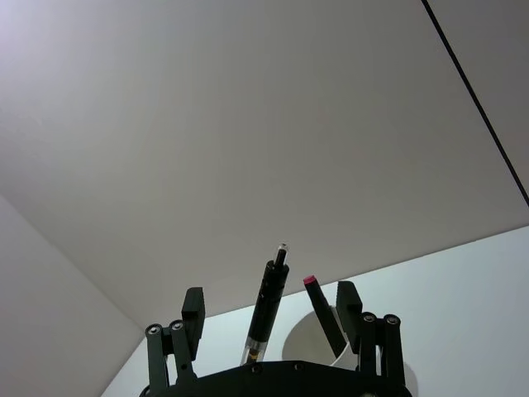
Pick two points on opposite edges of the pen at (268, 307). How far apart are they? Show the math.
Real size ~ 1.2 cm
Edges: (256, 304), (277, 310)
Apparent size = sqrt((277 - 256)**2 + (310 - 304)**2) = 22 px
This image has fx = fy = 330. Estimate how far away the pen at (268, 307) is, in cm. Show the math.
Depth = focal length * real size / apparent size = 330 * 1.2 / 22 = 18.0 cm
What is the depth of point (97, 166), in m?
0.66
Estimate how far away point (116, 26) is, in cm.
48.6
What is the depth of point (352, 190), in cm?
50.6
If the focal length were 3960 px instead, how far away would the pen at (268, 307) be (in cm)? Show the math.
Depth = focal length * real size / apparent size = 3960 * 1.2 / 22 = 216.0 cm
